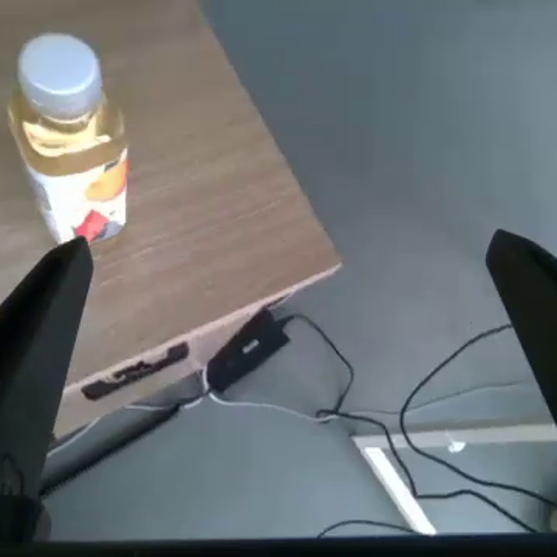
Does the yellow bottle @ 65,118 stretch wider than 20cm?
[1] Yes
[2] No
[2]
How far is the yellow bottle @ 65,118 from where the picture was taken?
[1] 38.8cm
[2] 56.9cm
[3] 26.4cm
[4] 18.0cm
[3]
